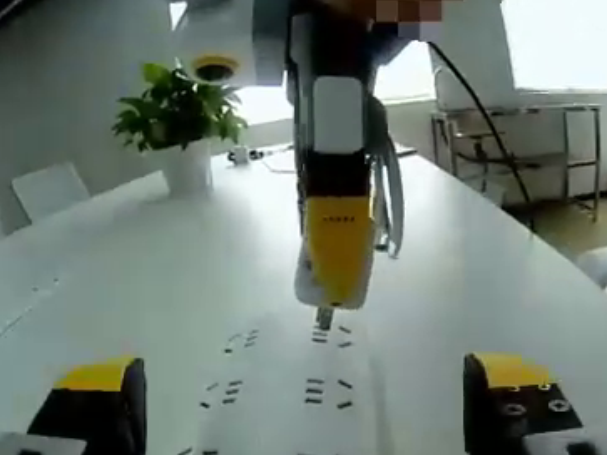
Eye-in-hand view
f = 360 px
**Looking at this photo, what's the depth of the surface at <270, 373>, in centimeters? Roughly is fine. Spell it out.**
seventeen centimetres

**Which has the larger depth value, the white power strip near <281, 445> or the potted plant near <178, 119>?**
the potted plant

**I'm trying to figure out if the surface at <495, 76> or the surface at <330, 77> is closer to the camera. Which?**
the surface at <330, 77>

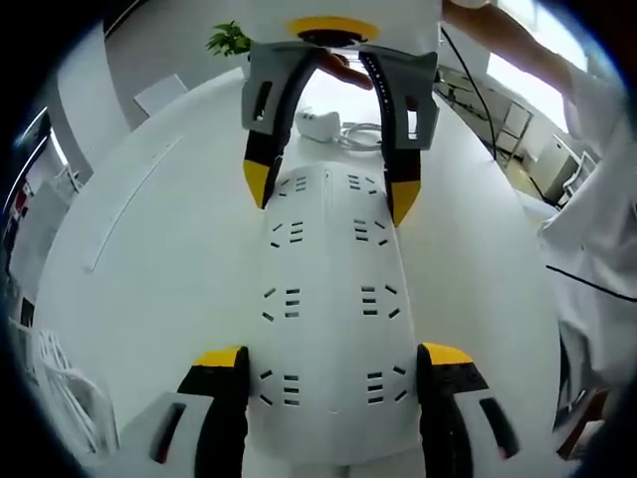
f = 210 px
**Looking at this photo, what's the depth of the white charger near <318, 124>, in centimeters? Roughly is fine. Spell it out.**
twenty-two centimetres

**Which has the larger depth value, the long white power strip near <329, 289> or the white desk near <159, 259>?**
the white desk

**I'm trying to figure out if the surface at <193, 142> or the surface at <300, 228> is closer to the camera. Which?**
the surface at <300, 228>

